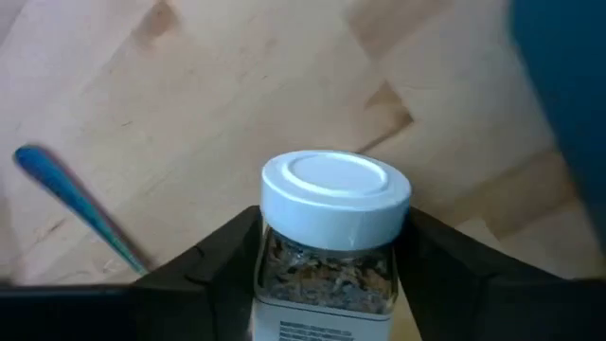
- how wide would u say the white lid is
(Unit: cm) Round it.
- 4 centimetres
- Which is closer: the teal handle, the white lid?
[A] the teal handle [B] the white lid
- B
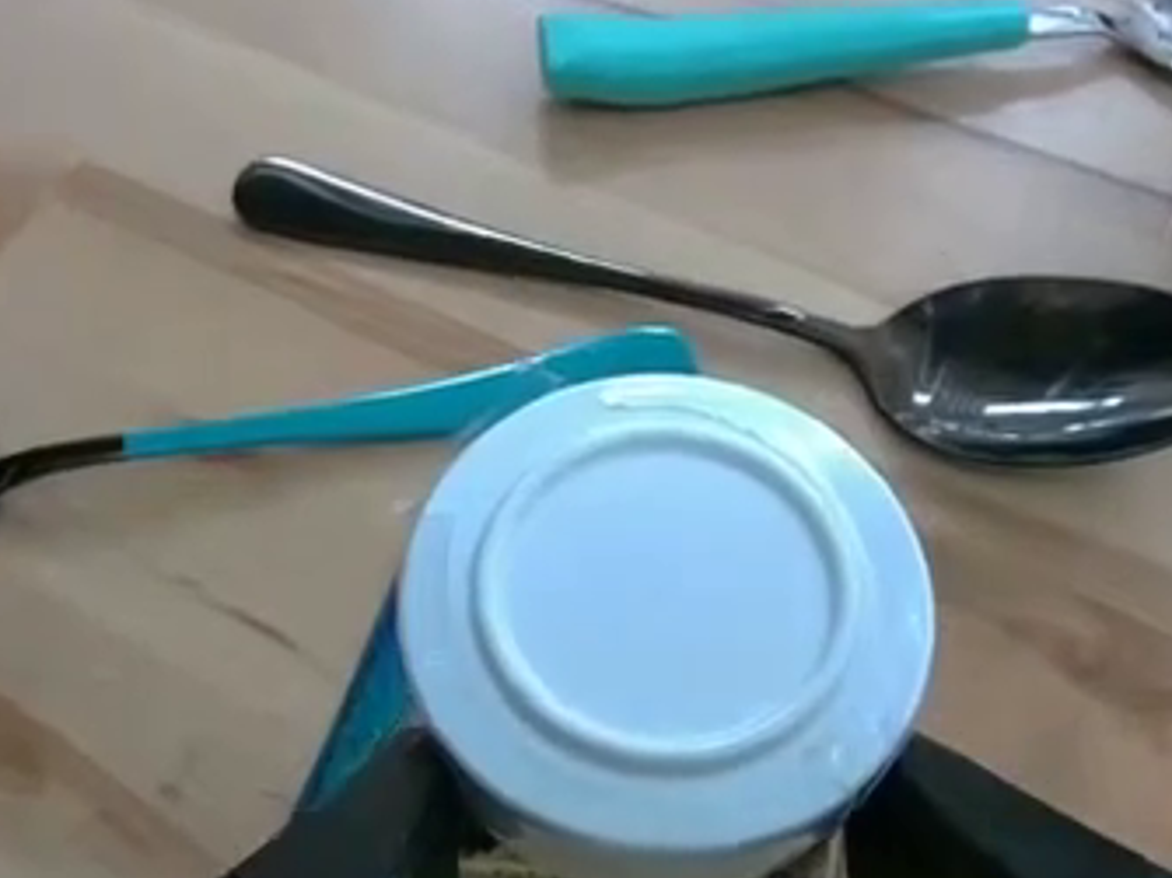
- Which is closer: the white lid, the all-black spoon near <1033, 372>?
[A] the white lid [B] the all-black spoon
- A
